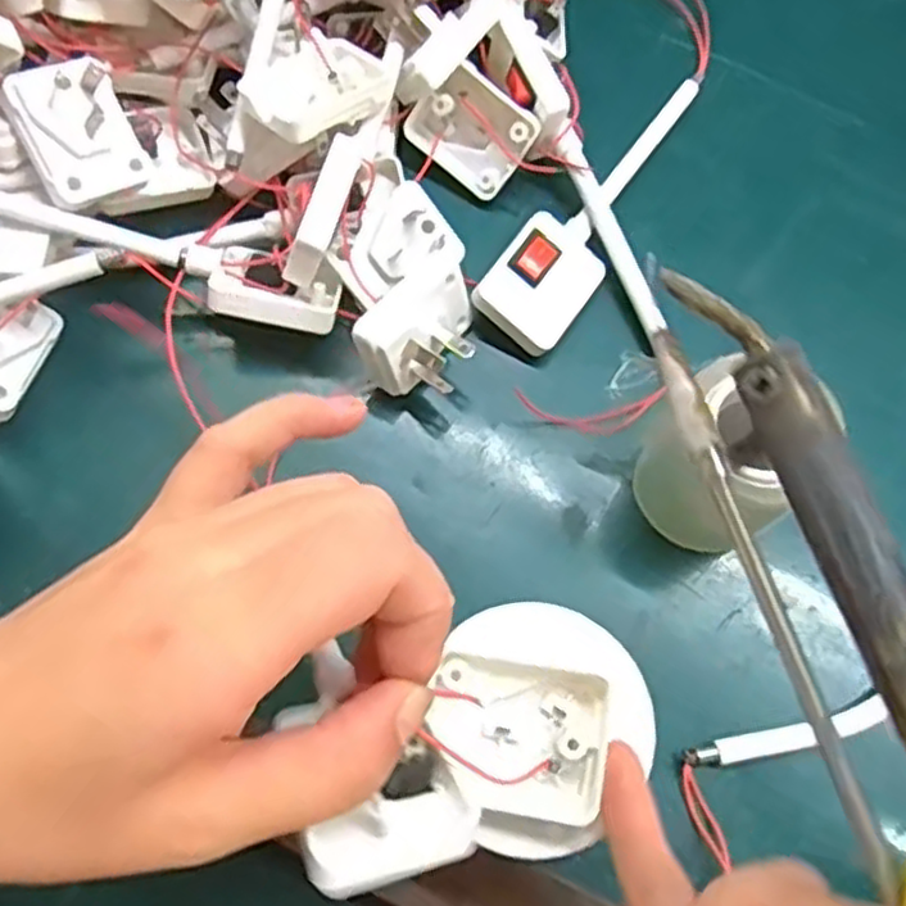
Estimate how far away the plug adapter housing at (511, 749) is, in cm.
22.7
